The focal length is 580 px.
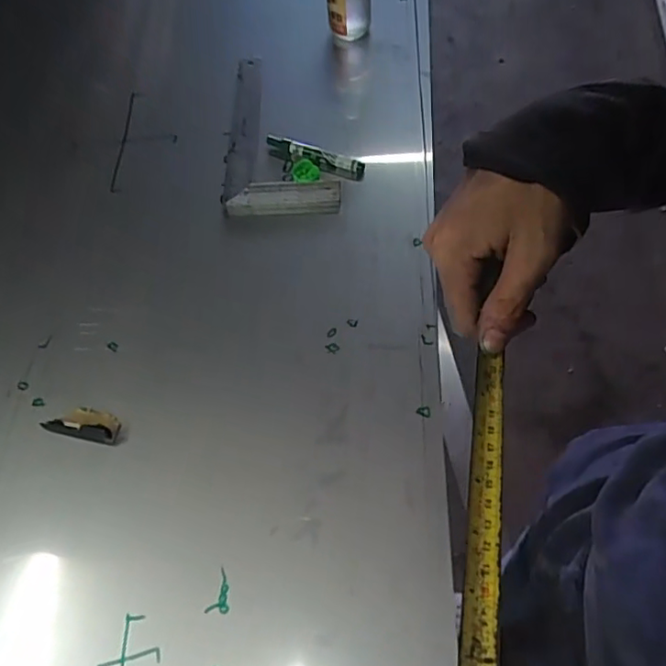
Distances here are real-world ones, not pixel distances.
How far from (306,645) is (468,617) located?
339mm

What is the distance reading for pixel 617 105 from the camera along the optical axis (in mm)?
309

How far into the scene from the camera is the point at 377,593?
54.4 cm

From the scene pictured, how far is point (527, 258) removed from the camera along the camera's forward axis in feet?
0.998

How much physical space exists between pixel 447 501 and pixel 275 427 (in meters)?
0.193

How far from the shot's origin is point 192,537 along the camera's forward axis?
56.2 centimetres

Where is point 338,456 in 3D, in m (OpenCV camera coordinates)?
(0.005, 0.129, 0.602)

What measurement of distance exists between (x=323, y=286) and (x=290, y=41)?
0.777 meters

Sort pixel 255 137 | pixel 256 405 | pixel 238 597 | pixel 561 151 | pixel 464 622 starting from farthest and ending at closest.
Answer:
pixel 255 137 → pixel 256 405 → pixel 238 597 → pixel 561 151 → pixel 464 622

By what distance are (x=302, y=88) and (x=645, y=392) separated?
1.130 m

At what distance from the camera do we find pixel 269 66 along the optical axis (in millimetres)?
1327

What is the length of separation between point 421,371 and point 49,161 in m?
0.592

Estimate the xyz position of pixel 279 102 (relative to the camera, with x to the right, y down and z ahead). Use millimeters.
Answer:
(-135, -580, 1448)

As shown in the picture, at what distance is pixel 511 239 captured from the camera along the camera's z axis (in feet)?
1.011

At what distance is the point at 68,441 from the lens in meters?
0.619

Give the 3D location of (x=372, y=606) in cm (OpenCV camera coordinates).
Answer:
(3.7, 25.6, 53.8)

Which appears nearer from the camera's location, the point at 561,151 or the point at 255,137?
the point at 561,151

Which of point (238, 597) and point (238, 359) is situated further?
point (238, 359)

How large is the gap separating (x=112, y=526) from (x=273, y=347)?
0.251m

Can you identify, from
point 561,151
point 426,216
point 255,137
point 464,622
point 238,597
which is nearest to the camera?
point 464,622

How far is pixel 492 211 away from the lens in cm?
31.0

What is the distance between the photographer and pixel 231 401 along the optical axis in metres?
0.636

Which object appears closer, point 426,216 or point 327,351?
point 327,351
